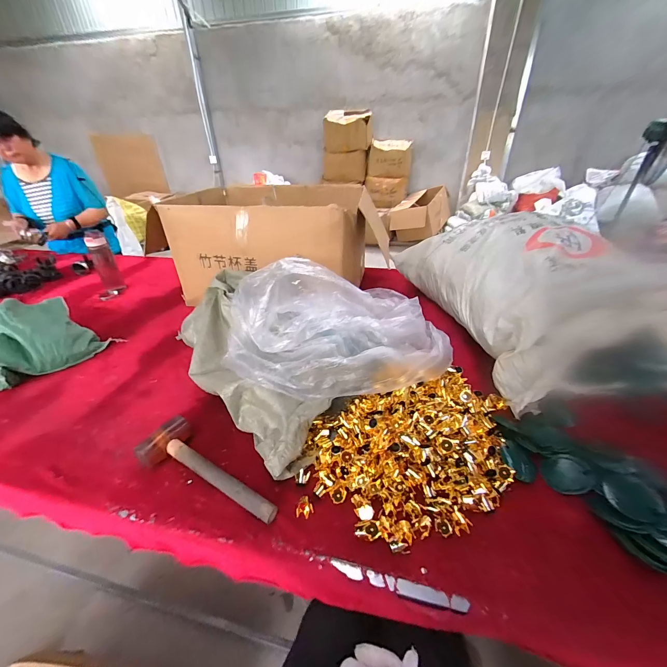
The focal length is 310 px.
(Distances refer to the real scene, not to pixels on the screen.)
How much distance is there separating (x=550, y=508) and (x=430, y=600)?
0.250 metres

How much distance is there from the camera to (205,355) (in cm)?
82.0

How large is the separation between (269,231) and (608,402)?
0.980 metres

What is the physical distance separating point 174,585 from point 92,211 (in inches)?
77.15

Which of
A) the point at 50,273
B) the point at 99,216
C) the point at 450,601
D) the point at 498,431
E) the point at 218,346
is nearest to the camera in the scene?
the point at 450,601

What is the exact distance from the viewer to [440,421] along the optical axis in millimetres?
626

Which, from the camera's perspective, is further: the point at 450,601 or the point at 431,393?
the point at 431,393

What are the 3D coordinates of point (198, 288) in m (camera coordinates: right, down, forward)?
(-0.503, -0.167, 1.151)

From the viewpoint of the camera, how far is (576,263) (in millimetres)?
798

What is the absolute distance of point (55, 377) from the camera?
2.850 ft

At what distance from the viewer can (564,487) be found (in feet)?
1.820

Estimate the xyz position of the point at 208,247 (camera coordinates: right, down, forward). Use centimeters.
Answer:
(-42.5, -29.3, 105.4)

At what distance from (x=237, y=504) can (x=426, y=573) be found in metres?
0.314

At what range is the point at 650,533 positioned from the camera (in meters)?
0.478

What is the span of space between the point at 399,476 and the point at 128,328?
1.043 m

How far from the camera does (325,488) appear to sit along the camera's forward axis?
0.551 meters

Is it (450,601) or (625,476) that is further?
(625,476)

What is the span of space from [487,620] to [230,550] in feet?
1.275

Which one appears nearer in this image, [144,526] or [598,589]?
[598,589]

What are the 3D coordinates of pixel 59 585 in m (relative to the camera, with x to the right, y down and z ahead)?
(-0.871, 0.800, 0.982)

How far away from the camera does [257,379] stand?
0.633 meters

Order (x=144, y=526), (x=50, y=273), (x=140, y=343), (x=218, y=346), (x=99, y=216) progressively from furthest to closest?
(x=99, y=216)
(x=50, y=273)
(x=140, y=343)
(x=218, y=346)
(x=144, y=526)

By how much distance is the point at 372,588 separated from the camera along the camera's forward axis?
0.444 meters
